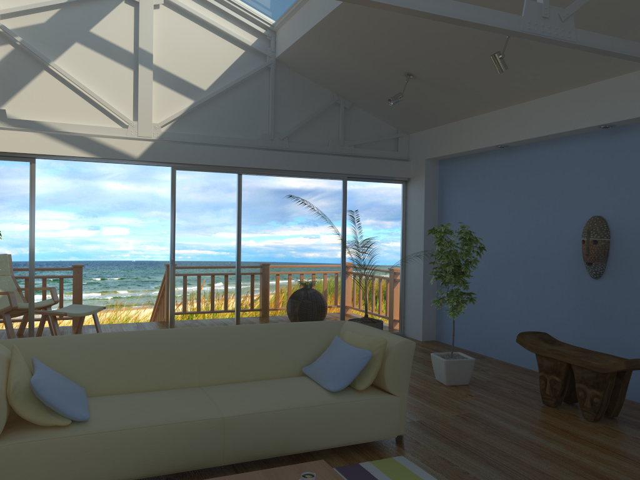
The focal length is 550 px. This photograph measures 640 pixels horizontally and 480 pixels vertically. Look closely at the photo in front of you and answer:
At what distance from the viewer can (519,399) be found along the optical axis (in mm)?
4385

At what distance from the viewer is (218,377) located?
3511 millimetres

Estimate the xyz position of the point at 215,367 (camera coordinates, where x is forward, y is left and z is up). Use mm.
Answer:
(3513, 660, -806)

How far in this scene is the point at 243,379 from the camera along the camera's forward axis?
3.58 m

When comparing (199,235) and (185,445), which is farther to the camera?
(199,235)

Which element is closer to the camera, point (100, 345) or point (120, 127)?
point (100, 345)

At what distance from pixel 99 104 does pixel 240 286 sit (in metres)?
2.37

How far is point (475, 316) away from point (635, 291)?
1.95 m

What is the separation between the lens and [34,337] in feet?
10.7

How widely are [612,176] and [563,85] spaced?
2.86 ft

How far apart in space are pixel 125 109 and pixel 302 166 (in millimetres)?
1980

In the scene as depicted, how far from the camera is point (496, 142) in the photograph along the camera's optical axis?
219 inches

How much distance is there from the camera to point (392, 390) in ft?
11.0

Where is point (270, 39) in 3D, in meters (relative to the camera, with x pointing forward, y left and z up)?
(6.21, 0.55, 2.25)

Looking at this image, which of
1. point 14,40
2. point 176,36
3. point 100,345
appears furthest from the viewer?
point 176,36

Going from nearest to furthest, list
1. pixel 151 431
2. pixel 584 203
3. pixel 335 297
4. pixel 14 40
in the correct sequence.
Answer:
pixel 151 431 < pixel 584 203 < pixel 14 40 < pixel 335 297

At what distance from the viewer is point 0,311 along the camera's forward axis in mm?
5250

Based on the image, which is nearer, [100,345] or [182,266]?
[100,345]

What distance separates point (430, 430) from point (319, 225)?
3279 millimetres

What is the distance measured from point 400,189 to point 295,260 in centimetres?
169

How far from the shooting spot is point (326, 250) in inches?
259

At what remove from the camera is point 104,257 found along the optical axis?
38.5 ft

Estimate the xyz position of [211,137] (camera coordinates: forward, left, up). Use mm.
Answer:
(5964, 1167, 1100)
